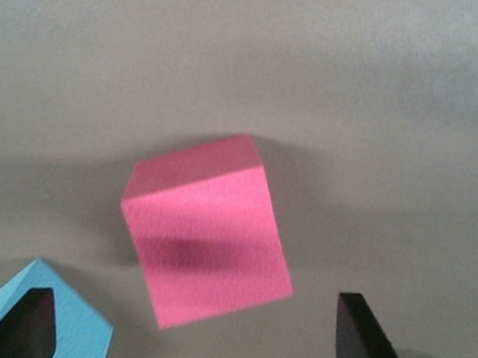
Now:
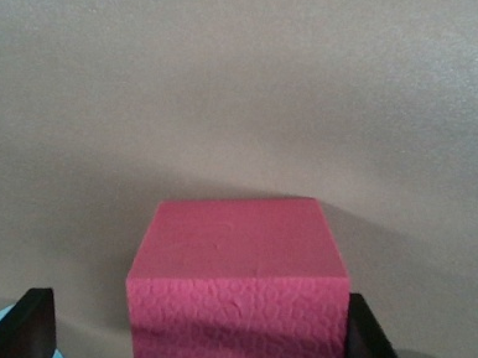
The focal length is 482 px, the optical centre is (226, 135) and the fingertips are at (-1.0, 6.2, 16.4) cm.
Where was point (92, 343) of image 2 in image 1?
[98, 278]
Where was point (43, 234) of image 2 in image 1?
[47, 204]
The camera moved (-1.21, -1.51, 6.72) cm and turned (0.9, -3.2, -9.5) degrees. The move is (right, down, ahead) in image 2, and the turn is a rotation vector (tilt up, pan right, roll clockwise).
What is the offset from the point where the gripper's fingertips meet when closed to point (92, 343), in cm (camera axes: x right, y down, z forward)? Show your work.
In image 1: (98, 278)
Lens distortion: small
Corrected for the turn = (98, 278) rotated by (-0.9, 3.2, 9.5) degrees = (104, 263)
Disparity in y = 263 - 343 = -80 px
Pixels from centre = 263 - 135 = 128 px
Depth = (focal length × move down - pixels from centre × move ahead) / disparity = (482 × (-1.51) - 128 × 6.72) / (-80) = (-727.82 - 860.16) / (-80) = -1587.98 / (-80) = 19.8 cm
Right of the camera = (x - centre x) × depth / focal length = (92 - 226) × 19.8 / 482 = -5.5 cm
Down from the camera = (y - centre y) × depth / focal length = (343 - 135) × 19.8 / 482 = 8.5 cm
From the fingertips = (right, down, depth) - fingertips = (-5.5, 8.5, 19.8) - (-1.0, 6.2, 16.4) = (-4.5, 2.3, 3.4) cm
Between the fingers? no
